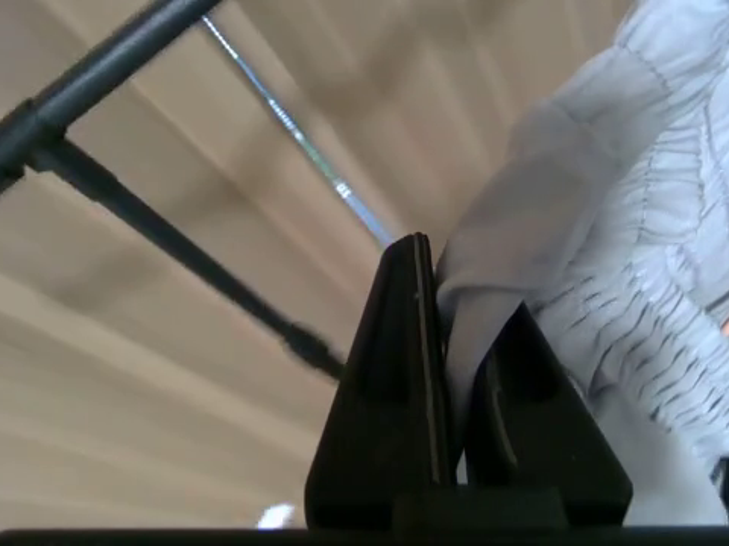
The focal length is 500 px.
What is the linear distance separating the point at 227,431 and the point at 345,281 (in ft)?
1.439

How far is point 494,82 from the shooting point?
69.9 centimetres

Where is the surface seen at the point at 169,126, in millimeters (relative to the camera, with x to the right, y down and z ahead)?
(-241, -183, 630)

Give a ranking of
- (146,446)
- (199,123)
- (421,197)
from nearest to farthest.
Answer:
(199,123) < (421,197) < (146,446)

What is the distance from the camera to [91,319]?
29.55 inches

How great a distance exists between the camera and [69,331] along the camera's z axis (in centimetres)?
76.3

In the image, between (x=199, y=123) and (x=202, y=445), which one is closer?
(x=199, y=123)

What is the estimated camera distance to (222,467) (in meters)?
1.124

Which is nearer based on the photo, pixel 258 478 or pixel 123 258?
pixel 123 258

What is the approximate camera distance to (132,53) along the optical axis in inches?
10.90

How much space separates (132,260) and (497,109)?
1.860 ft

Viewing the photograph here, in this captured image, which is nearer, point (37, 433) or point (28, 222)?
point (28, 222)

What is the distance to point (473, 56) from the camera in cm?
66.2

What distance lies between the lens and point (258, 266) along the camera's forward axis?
77.0cm

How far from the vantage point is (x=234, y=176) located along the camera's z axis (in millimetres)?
693

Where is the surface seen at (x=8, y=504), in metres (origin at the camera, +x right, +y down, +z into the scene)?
(-0.652, 0.426, 0.948)

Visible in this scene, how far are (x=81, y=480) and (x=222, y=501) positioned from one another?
0.336 m

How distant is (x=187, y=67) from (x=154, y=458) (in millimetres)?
795

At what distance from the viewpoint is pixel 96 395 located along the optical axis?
87.4 centimetres

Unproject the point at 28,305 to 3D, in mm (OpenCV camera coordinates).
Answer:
(-464, 45, 714)

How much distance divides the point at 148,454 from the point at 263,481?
30.9 cm

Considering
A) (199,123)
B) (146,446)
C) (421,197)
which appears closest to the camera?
(199,123)

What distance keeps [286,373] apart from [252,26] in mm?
632
